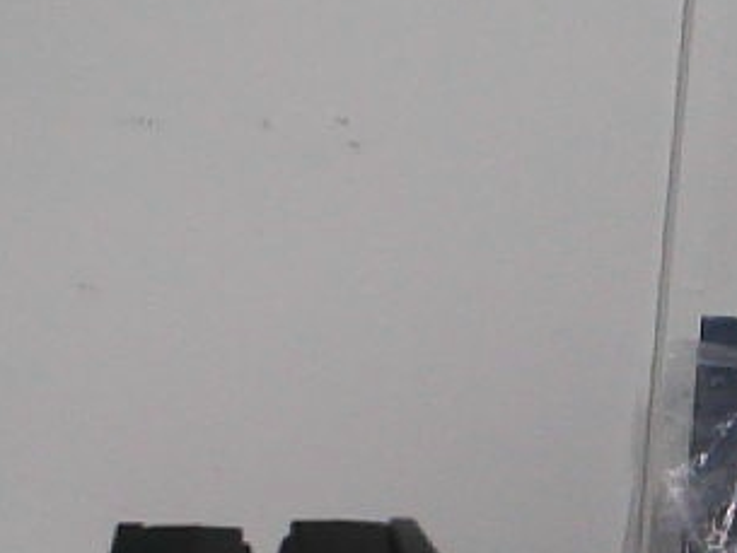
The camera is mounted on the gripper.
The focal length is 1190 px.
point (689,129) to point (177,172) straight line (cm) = 36
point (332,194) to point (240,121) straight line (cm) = 8
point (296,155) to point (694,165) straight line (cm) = 28
